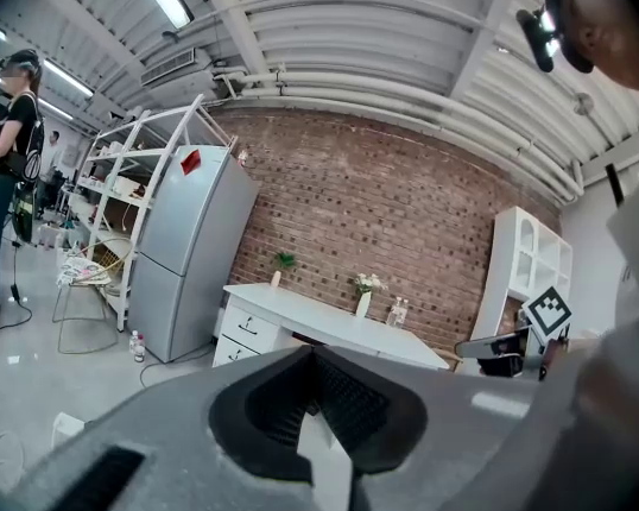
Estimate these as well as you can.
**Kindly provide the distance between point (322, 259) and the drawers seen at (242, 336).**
about 79.1 cm

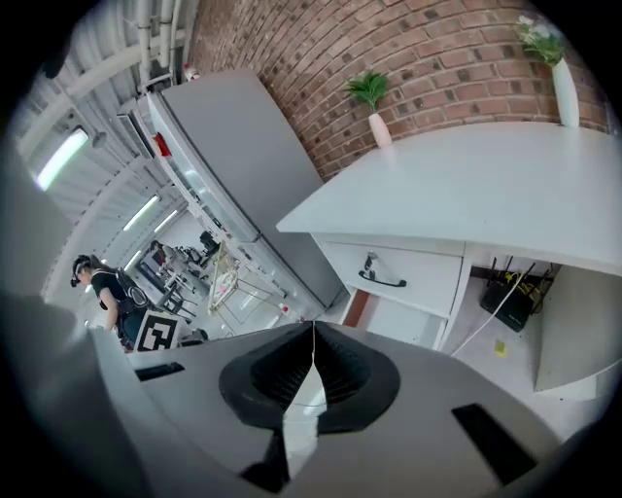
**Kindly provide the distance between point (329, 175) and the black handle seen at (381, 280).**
about 71.2 cm

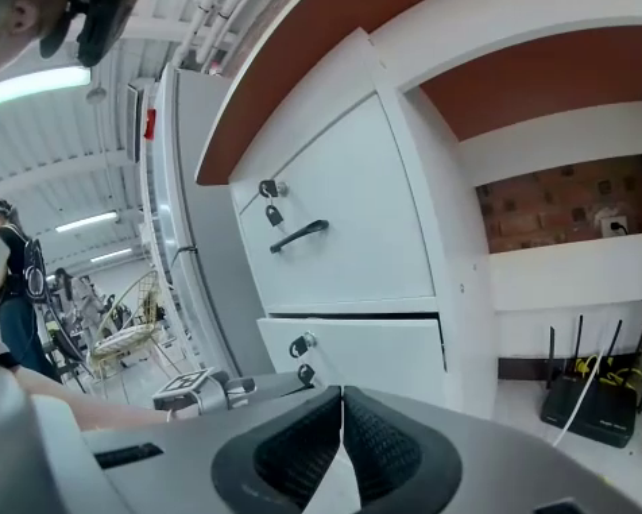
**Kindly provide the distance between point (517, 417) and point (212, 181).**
about 89.2 cm

